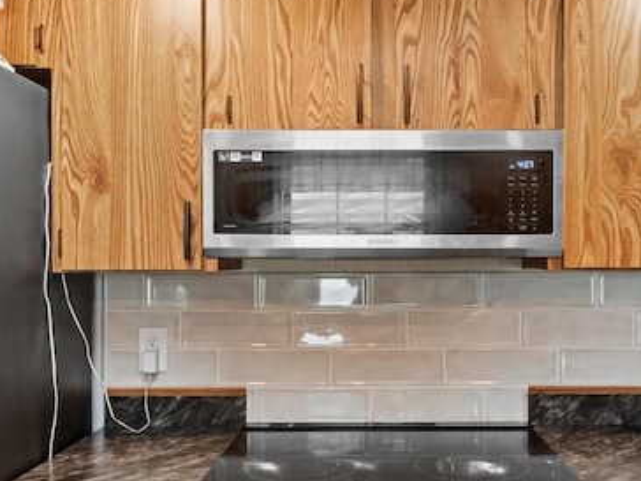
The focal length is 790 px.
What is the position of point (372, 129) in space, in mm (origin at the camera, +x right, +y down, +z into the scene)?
(127, -268, 1923)

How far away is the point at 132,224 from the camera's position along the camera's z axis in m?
1.96

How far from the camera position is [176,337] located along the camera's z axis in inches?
89.0

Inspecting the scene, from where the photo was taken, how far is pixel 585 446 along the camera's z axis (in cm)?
193

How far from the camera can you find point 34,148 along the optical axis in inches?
74.7

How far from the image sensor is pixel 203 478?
1.71m

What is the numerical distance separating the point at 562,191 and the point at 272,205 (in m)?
0.70

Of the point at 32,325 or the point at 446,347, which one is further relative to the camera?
the point at 446,347

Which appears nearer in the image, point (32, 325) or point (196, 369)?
point (32, 325)

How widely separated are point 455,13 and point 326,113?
40cm

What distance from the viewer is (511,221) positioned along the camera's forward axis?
1855 mm

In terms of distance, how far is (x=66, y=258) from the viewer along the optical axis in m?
1.96

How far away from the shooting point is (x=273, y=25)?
1.96 metres

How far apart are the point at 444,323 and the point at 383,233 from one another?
0.47 meters

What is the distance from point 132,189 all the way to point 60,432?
635 mm

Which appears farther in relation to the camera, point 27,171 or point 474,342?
point 474,342

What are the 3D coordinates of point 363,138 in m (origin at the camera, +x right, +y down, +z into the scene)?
(0.10, -0.24, 1.88)

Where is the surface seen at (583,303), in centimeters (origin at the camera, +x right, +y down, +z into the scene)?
(75, 18, 218)

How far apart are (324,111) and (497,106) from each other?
0.42m

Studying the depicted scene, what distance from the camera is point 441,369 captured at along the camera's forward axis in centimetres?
220

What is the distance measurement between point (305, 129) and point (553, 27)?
2.15 feet
